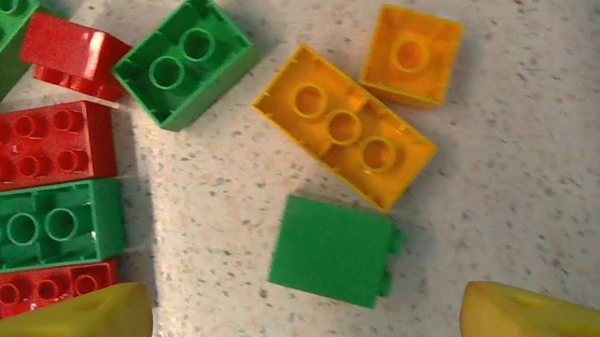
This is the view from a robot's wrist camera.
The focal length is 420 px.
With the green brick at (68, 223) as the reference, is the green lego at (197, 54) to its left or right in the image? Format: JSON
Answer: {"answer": "right"}
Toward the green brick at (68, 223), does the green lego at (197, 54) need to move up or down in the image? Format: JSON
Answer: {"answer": "down"}
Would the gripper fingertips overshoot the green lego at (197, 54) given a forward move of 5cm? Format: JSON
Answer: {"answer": false}
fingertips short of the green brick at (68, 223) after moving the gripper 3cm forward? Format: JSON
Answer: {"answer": true}
